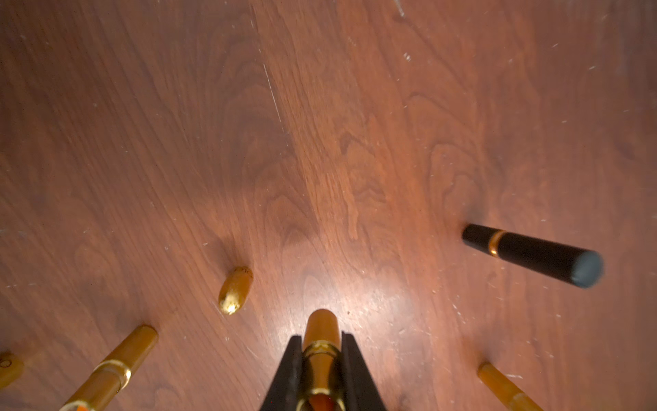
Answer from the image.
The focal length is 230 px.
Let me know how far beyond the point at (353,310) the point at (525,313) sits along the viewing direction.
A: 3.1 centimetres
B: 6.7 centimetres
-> A
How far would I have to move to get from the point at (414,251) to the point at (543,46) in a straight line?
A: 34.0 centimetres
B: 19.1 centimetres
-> B
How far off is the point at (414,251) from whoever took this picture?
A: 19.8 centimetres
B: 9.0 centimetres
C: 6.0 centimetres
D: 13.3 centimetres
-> A
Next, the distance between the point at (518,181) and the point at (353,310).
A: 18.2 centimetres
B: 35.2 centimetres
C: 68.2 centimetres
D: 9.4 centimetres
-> A
